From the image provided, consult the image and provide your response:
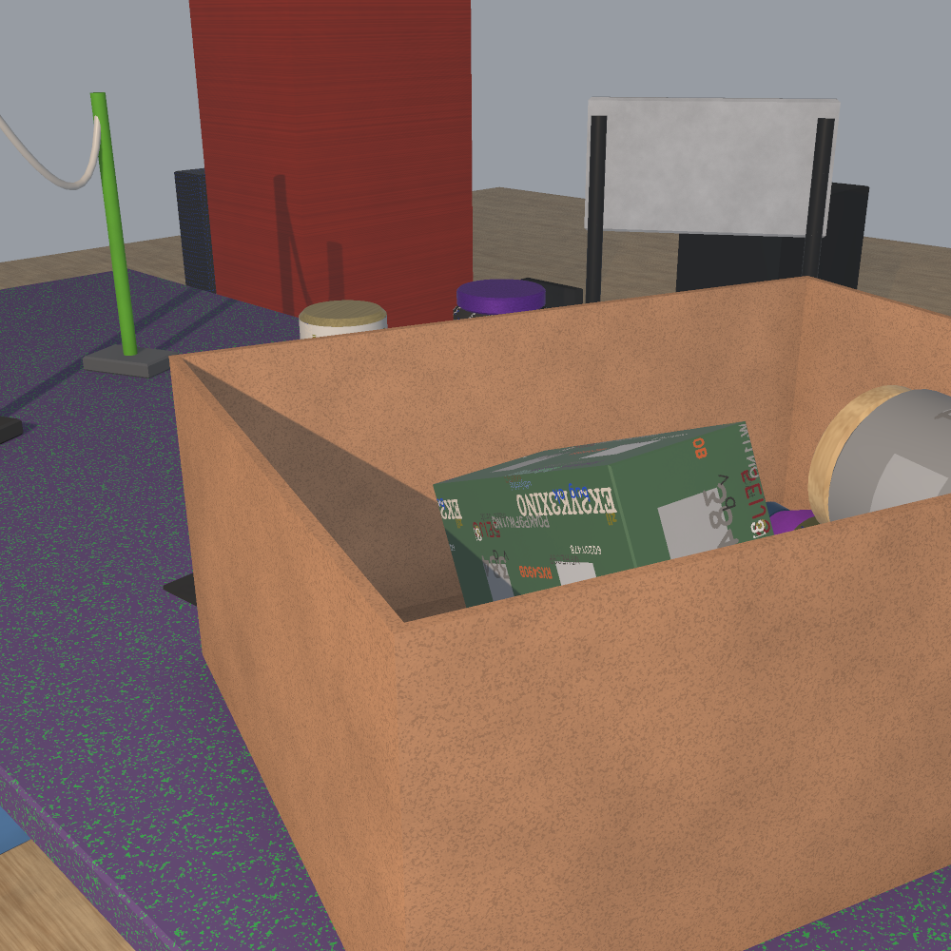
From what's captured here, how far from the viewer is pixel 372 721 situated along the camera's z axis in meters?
0.339

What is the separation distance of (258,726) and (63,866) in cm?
10.5

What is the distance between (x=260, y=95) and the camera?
69.78 inches

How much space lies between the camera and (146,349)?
114.2 cm

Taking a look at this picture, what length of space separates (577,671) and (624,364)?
1.178 ft

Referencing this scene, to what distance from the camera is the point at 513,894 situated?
0.360m

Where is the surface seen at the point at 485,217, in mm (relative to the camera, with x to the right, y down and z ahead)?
(52, -1342, 5879)

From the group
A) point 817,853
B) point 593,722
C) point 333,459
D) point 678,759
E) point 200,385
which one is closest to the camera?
point 593,722

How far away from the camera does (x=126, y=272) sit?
1.095 metres

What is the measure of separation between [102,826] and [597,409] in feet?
1.161

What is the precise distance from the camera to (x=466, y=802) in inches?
13.30

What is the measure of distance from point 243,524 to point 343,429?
6.04 inches

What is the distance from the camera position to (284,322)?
129.6cm

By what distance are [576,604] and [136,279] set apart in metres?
1.315

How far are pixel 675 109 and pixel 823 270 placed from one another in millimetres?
1259

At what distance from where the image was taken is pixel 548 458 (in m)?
0.521

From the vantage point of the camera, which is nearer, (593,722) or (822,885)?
(593,722)

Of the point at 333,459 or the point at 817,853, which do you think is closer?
the point at 817,853

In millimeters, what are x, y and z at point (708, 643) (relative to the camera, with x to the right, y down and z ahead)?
(74, 53, 359)

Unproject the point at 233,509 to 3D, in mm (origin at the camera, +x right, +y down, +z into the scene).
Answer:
(-102, 14, 475)

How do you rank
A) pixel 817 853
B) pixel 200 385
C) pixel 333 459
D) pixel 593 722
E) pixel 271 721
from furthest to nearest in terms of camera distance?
pixel 333 459, pixel 200 385, pixel 271 721, pixel 817 853, pixel 593 722

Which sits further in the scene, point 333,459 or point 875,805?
point 333,459

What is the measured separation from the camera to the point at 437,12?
1863 mm
